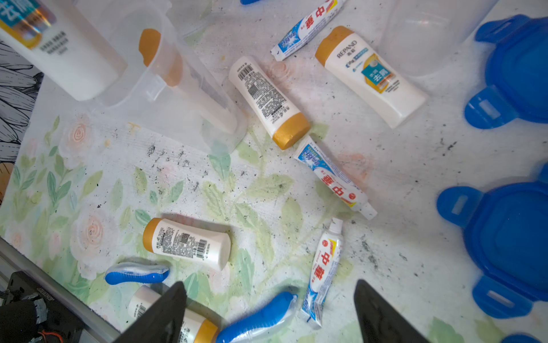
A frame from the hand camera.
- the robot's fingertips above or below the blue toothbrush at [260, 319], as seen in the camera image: above
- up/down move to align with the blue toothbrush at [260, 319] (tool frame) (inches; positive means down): 5
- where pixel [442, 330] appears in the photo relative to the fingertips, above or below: below
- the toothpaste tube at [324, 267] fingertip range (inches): 4
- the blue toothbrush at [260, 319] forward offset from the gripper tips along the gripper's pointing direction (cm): 6
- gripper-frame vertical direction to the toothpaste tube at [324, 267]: down
